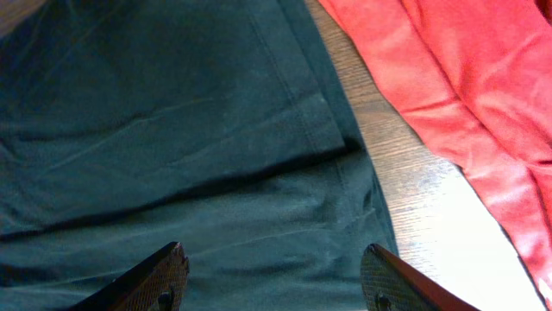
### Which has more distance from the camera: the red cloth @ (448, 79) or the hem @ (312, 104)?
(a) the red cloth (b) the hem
b

